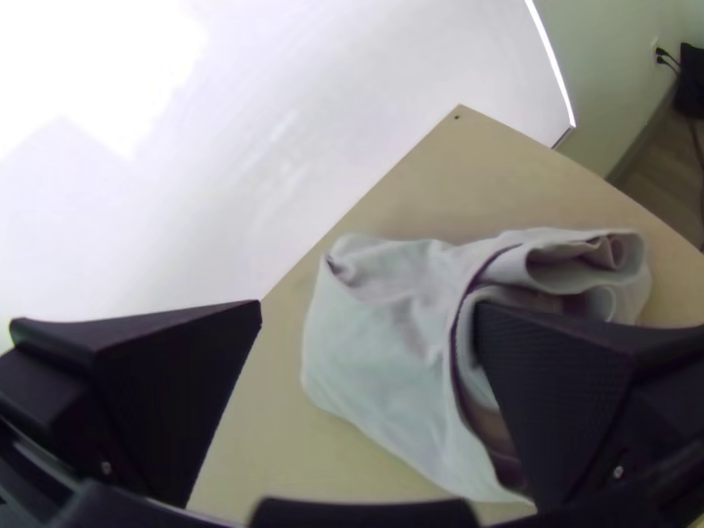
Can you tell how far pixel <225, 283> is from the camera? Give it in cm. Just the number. 59.9
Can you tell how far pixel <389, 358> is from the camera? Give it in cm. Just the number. 24.7
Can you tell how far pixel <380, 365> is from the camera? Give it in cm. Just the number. 25.2
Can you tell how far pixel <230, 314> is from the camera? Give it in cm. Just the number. 8.9
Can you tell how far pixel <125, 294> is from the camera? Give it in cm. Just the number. 53.7
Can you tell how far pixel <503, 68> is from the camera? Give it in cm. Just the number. 50.0
